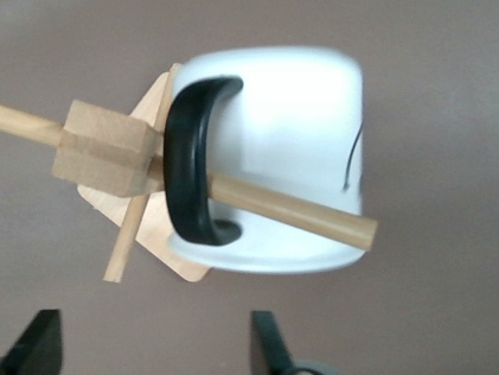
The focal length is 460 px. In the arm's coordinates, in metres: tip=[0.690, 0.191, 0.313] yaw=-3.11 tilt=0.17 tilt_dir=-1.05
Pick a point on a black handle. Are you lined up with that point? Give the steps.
Black handle: pixel (186, 190)
Spot straight below the gripper: (200, 250)
Error right in the picture ~ 0.014 m (as if seen from straight overhead; perspective puts the point's pixel left of the landing spot)
Error up in the picture ~ 0.055 m
Picture right, in the arm's axes = (cos(yaw), sin(yaw)) = (cos(-3.11), sin(-3.11)) = (-1.000, -0.032)
Picture up, in the arm's axes = (-sin(yaw), cos(yaw)) = (0.032, -1.000)
Move = error right * picture right + error up * picture up = 0.014 * (-1.000, -0.032) + 0.055 * (0.032, -1.000) = (-0.012, -0.055) m
New position = tip + move = (0.690, 0.191) + (-0.012, -0.055) = (0.678, 0.136) m
Length of the move = sqrt((-0.012)**2 + (-0.055)**2) = 0.056 m
Lined up (within 0.02 m)? 0.056 >= 0.02, so no
